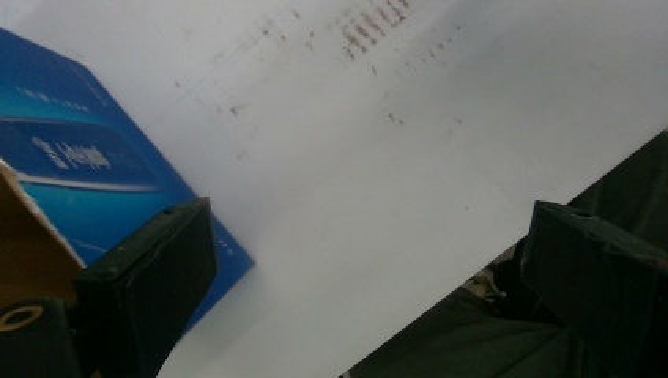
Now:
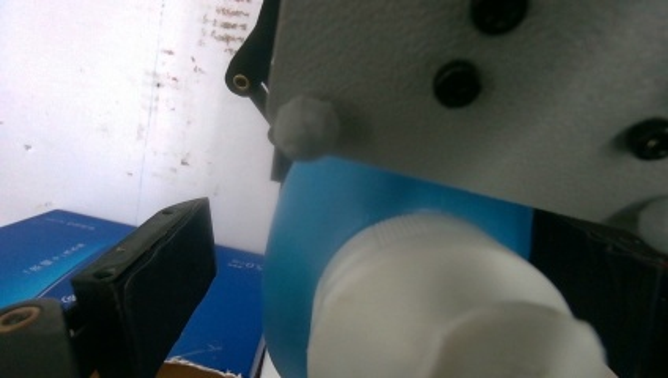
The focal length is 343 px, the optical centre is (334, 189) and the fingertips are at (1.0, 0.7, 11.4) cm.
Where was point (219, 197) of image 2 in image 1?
[241, 162]
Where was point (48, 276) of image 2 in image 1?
[38, 109]
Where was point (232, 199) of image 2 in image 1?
[250, 173]
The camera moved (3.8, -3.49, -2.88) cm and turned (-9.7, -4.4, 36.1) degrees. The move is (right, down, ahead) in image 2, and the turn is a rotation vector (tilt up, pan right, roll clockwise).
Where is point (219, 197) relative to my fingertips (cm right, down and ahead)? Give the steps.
Same point in image 1: (241, 162)
Lens distortion: small
Without the rotation = (241, 162) rotated by (9.7, 4.4, -36.1) degrees = (250, 160)
Disparity in y = 160 - 197 = -37 px
Pixels from centre = 160 - 189 = -29 px
Depth = (focal length * move down - pixels from centre * move ahead) / disparity = (343 * (-3.49) - (-29) * (-2.88)) / (-37) = (-1197.07 - 83.52) / (-37) = -1280.59 / (-37) = 34.6 cm
Right of the camera = (x - centre x) * depth / focal length = (219 - 334) * 34.6 / 343 = -11.6 cm
Down from the camera = (y - centre y) * depth / focal length = (197 - 189) * 34.6 / 343 = 0.8 cm
From the fingertips = (right, down, depth) - fingertips = (-11.6, 0.8, 34.6) - (1.0, 0.7, 11.4) = (-12.6, 0.1, 23.2) cm
Between the fingers? no
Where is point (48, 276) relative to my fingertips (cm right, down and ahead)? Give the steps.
Same point in image 1: (38, 109)
Lens distortion: small
Without the rotation = (38, 109) rotated by (9.7, 4.4, -36.1) degrees = (70, 232)
Disparity in y = 232 - 276 = -44 px
Pixels from centre = 232 - 189 = 43 px
Depth = (focal length * move down - pixels from centre * move ahead) / disparity = (343 * (-3.49) - 43 * (-2.88)) / (-44) = (-1197.07 - (-123.84)) / (-44) = -1073.23 / (-44) = 24.4 cm
Right of the camera: about -20.6 cm
Down from the camera: about 6.3 cm
From the fingertips = (right, down, depth) - fingertips = (-20.6, 6.3, 24.4) - (1.0, 0.7, 11.4) = (-21.6, 5.6, 13.0) cm
Between the fingers? no
